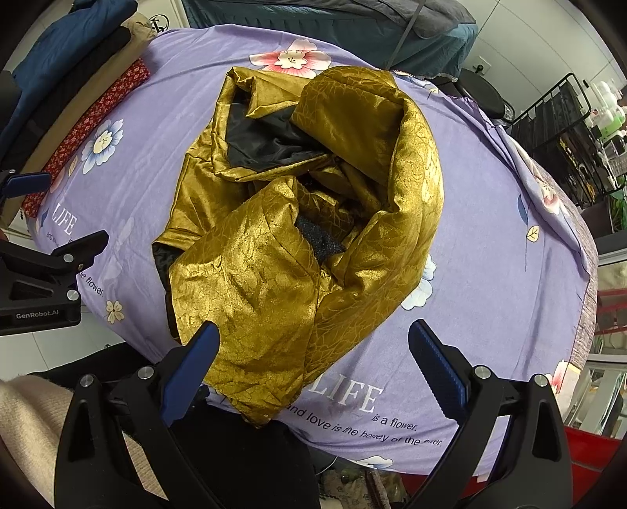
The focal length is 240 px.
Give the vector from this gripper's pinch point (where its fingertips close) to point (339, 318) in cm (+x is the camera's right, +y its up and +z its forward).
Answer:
(2.2, -1.7, 6.4)

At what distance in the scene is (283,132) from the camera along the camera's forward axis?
25.4cm

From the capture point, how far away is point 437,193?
17.3 cm

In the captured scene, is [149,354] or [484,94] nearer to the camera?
[149,354]

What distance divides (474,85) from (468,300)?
3.462ft

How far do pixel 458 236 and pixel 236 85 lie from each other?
400 mm

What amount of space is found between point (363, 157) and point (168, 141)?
34.9 centimetres

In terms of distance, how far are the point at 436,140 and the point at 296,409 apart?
482 millimetres

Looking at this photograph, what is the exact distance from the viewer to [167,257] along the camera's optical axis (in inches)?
11.56

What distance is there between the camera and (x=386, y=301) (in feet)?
0.81

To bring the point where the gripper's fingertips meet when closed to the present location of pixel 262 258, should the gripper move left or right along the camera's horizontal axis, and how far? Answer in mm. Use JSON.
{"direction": "left", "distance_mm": 37}

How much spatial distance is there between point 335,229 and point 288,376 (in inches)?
6.65

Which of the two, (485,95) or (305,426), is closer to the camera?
(305,426)

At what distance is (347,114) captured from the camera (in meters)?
0.19

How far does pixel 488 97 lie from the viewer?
0.70 m

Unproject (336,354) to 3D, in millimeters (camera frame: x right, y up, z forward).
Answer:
(27, -107, 241)

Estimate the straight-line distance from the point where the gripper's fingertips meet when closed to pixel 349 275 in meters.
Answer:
0.06

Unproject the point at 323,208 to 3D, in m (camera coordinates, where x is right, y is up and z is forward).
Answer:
(0.013, 0.046, 0.245)

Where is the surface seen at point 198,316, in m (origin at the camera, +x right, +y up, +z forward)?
(-0.105, -0.058, 0.201)

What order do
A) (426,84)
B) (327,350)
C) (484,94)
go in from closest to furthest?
(327,350) → (426,84) → (484,94)

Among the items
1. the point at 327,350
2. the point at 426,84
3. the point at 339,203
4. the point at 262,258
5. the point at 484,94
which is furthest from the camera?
the point at 484,94

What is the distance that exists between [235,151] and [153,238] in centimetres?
18.6

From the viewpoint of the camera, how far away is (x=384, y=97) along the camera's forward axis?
162 millimetres

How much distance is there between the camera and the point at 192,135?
344 millimetres

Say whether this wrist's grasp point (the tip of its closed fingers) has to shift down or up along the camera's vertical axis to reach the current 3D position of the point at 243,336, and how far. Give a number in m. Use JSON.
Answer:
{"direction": "down", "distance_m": 0.034}

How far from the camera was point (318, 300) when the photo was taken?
19.0 cm

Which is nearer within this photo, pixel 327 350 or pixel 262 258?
pixel 262 258
